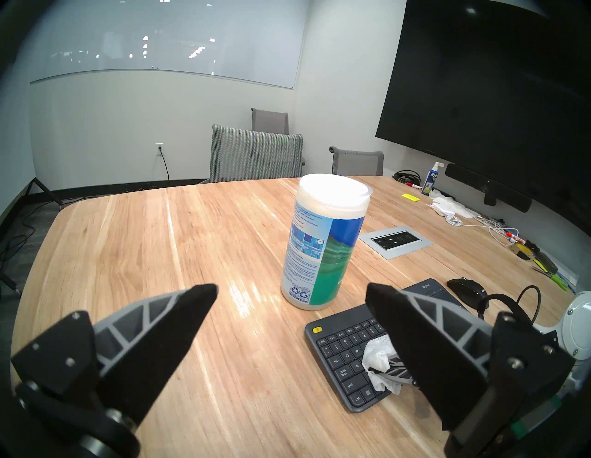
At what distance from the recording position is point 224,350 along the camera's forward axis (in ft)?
0.98

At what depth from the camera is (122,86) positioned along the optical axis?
169.1 centimetres

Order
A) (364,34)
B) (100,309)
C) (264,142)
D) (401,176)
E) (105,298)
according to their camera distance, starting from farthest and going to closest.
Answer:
(364,34)
(401,176)
(264,142)
(105,298)
(100,309)

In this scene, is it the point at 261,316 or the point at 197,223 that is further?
the point at 197,223

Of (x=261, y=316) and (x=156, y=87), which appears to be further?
(x=156, y=87)

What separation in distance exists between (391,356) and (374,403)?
6.5cm

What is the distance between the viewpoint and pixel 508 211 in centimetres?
100.6

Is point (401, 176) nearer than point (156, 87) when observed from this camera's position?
Yes

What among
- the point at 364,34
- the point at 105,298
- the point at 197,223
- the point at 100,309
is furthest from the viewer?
the point at 364,34

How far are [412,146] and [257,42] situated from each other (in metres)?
1.93

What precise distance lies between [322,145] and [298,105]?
2.192 ft

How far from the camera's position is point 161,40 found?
5.427ft

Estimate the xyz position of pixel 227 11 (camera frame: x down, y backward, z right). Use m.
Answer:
(-2.074, -1.769, -0.637)

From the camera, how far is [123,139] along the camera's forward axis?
1.92m

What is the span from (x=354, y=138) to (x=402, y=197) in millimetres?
992

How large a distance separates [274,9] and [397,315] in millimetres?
2951

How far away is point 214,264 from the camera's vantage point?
0.44 metres

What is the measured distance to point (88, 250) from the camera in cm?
40.6

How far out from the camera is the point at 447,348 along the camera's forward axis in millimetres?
61

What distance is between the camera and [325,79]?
2037 millimetres

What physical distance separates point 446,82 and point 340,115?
1011 millimetres

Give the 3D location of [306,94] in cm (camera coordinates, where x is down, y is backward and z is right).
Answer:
(-143.9, -231.3, 13.9)

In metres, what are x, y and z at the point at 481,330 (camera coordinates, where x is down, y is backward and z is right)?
(0.033, -0.061, 0.059)
